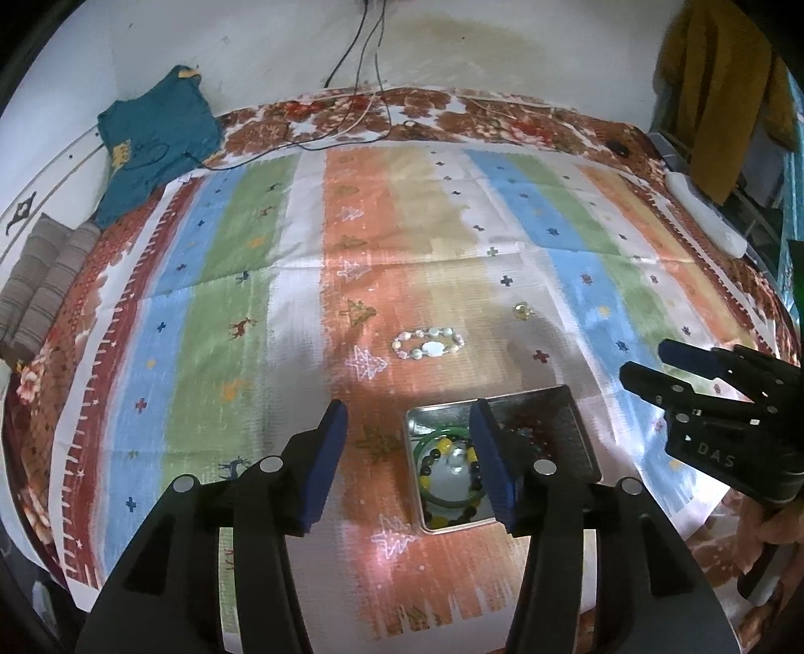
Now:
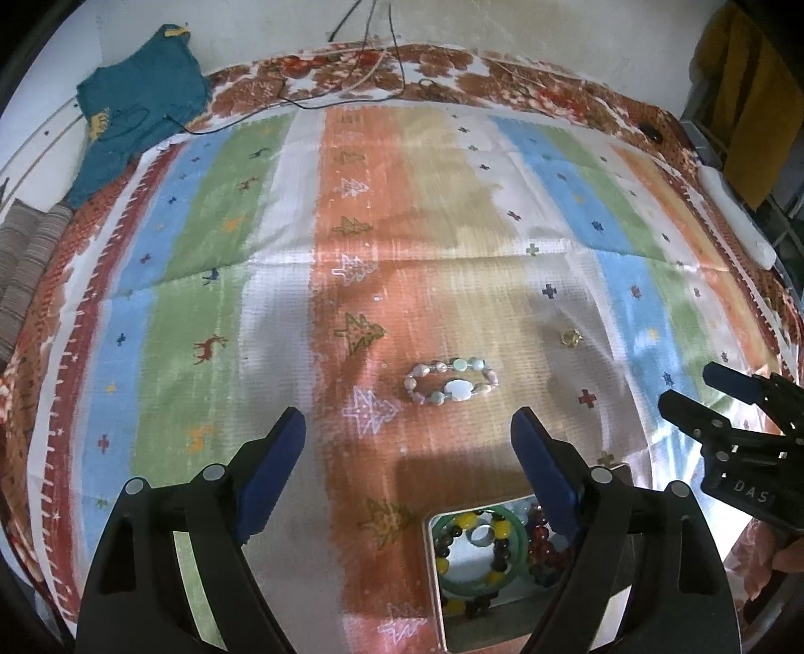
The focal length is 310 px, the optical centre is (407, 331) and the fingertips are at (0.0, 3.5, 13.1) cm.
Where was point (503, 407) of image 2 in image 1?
[469, 362]
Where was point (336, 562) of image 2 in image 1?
[338, 475]
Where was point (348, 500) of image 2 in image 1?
[349, 425]
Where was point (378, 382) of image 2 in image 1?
[372, 345]
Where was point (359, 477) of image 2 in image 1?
[357, 409]
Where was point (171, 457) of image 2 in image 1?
[205, 408]
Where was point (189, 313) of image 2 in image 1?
[224, 304]
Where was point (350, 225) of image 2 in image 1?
[349, 240]
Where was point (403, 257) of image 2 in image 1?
[390, 262]
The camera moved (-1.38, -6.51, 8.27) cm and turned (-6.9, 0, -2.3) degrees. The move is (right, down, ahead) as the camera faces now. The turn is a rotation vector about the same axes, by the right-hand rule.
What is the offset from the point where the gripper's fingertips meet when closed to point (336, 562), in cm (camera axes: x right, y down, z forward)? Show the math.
In image 1: (338, 475)
Lens distortion: too large to triangulate
Depth by eye ≈ 16.0 cm
Right of the camera ≈ -4.7 cm
Down from the camera ≈ 15.3 cm
From the fingertips = (right, down, depth) - fingertips = (-4.7, 15.3, 16.0) - (0.0, 3.5, 13.1) = (-4.7, 11.8, 2.9) cm
Between the fingers? no
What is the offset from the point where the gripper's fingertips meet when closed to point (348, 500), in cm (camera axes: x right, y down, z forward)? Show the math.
In image 1: (349, 425)
Lens distortion: too large to triangulate
Depth by eye ≈ 18.6 cm
Right of the camera ≈ -4.0 cm
Down from the camera ≈ 11.5 cm
From the fingertips = (right, down, depth) - fingertips = (-4.0, 11.5, 18.6) - (0.0, 3.5, 13.1) = (-4.0, 8.0, 5.5) cm
Between the fingers? no
